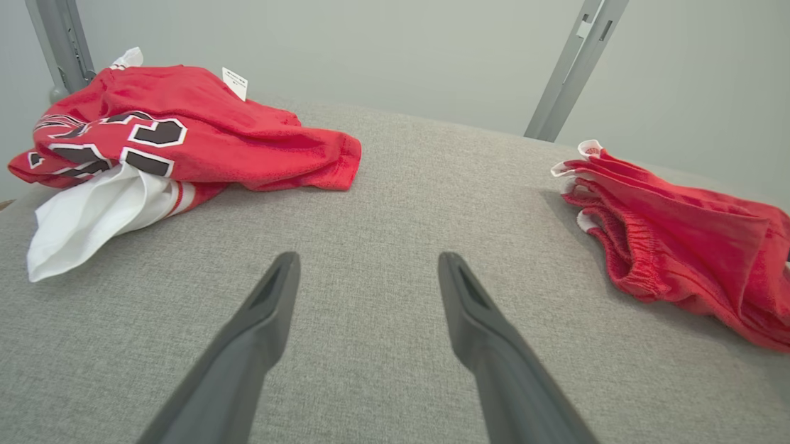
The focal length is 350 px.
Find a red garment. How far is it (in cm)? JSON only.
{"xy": [157, 118], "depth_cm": 24.2}
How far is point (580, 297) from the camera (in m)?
0.24
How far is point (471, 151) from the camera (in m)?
0.38
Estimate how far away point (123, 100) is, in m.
0.24
